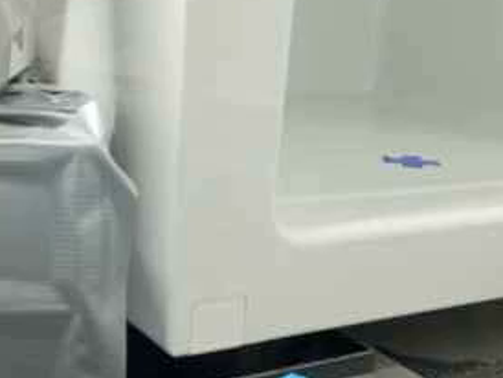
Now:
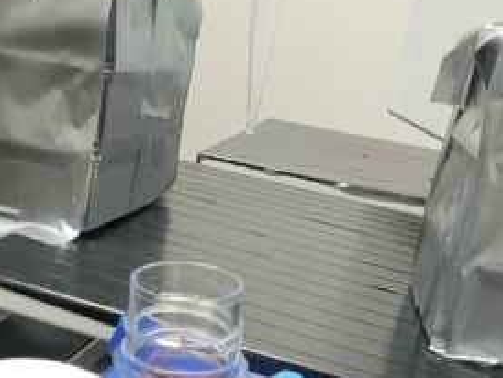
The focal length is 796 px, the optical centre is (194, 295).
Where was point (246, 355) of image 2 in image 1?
out of view
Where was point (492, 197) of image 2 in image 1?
out of view
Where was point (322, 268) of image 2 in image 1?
out of view
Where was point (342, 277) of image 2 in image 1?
out of view
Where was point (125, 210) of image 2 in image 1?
out of view
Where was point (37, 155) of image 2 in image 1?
out of view
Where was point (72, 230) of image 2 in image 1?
out of view
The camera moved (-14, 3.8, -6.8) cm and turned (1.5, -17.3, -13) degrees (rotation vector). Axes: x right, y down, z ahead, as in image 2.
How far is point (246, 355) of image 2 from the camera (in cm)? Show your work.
Same point in image 1: out of view, so can't triangulate
Depth by eye ≈ 27.6 cm
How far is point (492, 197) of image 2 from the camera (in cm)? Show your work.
Same point in image 1: out of view, so can't triangulate
Depth by eye ≈ 27.2 cm
